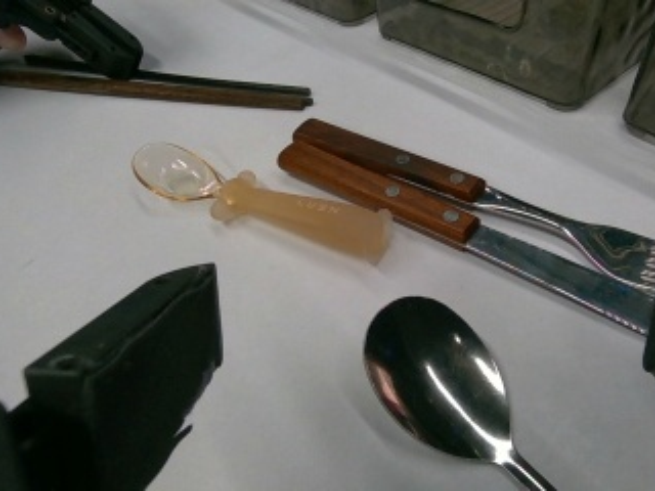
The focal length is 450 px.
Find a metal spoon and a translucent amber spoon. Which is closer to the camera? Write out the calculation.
Metal spoon: pixel (430, 363), depth ≈ 12.5 cm
Translucent amber spoon: pixel (348, 228), depth ≈ 16.9 cm
Depths: 12.5 < 16.9
Answer: metal spoon
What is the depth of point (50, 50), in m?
0.336
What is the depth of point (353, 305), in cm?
15.9
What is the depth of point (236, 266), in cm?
17.7
